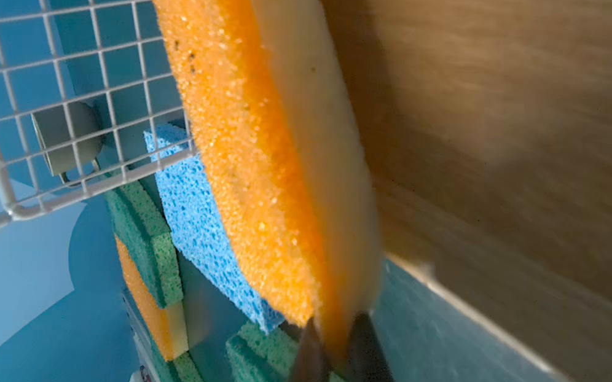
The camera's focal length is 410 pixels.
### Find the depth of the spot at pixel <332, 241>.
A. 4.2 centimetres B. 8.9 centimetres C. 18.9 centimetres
B

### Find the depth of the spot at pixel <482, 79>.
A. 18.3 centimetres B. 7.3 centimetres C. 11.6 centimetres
B

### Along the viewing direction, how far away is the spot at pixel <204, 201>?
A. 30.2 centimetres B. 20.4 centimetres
B

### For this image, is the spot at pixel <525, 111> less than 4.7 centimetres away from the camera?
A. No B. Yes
A

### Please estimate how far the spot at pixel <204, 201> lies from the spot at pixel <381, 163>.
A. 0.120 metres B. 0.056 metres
A

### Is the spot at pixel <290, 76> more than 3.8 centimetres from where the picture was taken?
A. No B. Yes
B

